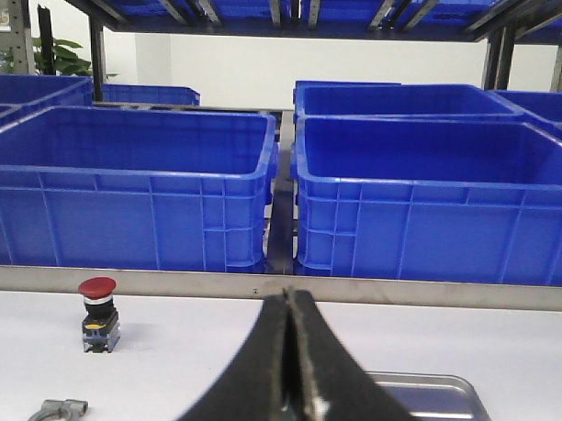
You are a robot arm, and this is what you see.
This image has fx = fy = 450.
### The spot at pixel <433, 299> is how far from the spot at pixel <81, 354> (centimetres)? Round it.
44

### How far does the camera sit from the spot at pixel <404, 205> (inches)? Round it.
22

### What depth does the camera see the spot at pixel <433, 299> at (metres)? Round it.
0.62

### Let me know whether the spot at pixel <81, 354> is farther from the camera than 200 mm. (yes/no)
Yes.

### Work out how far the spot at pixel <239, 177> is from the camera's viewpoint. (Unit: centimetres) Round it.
56

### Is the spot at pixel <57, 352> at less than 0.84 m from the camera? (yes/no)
Yes.

